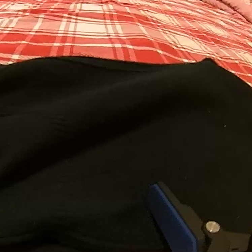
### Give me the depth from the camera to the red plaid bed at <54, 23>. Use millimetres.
280 millimetres

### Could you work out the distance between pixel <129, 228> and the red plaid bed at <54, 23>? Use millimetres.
302 millimetres

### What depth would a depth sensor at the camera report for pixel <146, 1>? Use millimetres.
605 millimetres

